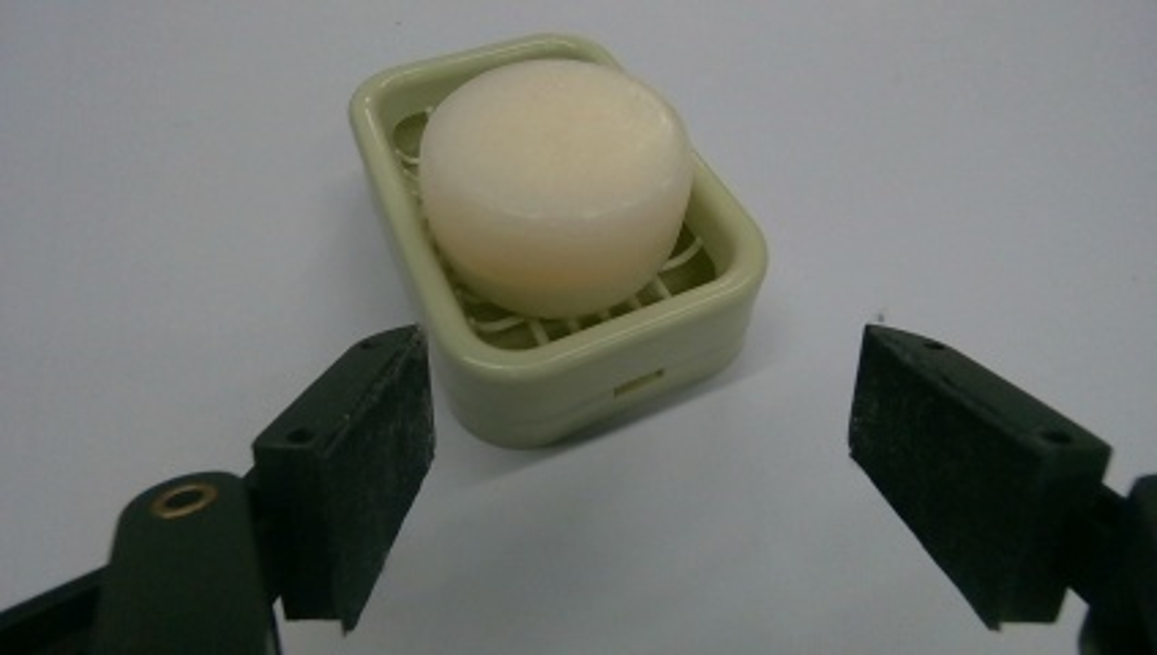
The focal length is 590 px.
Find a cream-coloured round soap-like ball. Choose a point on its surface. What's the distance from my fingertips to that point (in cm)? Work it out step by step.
Where the fingertips would meet: pixel (629, 367), depth: about 11.4 cm
Cream-coloured round soap-like ball: pixel (555, 170), depth: about 13.3 cm
Ahead = object depth - fingertip depth = 13.3 - 11.4 = 1.9 cm
Right of the fingertips: about -1.5 cm
Down from the fingertips: about -4.3 cm
Total distance = sqrt(ahead^2 + right^2 + down^2) = sqrt(1.9^2 + (-1.5)^2 + (-4.3)^2) = 4.9 cm
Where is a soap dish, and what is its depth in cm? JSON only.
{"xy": [541, 375], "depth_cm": 12.7}
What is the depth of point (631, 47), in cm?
25.1
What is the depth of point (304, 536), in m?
0.067
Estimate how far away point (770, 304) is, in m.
0.176
